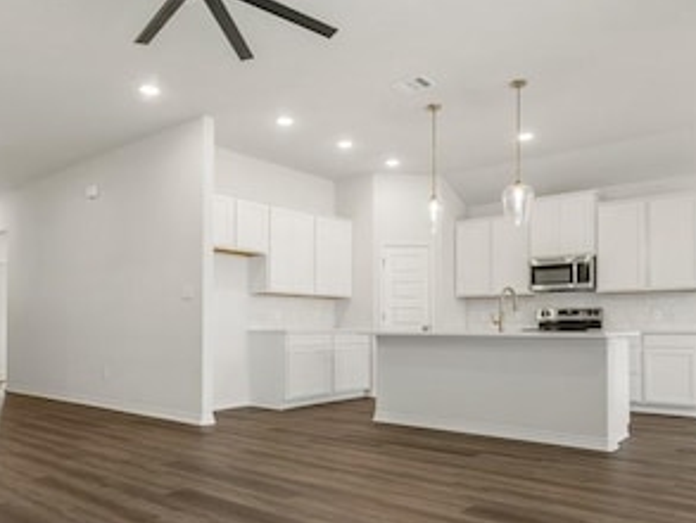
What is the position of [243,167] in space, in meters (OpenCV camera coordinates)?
(-1.23, -1.07, 6.83)

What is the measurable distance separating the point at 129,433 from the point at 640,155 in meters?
6.02

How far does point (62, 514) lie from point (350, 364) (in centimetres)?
470

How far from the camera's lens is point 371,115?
18.3 ft

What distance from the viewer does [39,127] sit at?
5.86m

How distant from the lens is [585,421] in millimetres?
4242

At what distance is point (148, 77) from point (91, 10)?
3.29 feet

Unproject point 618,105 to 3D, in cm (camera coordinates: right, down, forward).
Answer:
(246, -138, 528)

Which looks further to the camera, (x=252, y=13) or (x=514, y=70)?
(x=514, y=70)

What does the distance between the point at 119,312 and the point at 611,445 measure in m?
5.03

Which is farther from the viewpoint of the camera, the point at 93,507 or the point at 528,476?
the point at 528,476

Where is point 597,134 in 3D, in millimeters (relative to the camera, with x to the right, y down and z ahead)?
(2609, -1293, 6039)

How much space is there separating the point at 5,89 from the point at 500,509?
5.03 m

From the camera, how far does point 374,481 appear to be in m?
3.30

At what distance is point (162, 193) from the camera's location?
589 centimetres

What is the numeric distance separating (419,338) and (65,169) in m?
5.09

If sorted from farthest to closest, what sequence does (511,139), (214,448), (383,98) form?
(511,139) > (383,98) > (214,448)

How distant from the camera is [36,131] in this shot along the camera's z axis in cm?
600

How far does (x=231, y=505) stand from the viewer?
2855mm

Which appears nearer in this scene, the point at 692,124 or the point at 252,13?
the point at 252,13

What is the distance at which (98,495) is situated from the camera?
3017mm

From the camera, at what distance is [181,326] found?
549 centimetres

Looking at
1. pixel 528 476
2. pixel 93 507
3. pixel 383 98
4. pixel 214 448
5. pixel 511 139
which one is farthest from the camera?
pixel 511 139
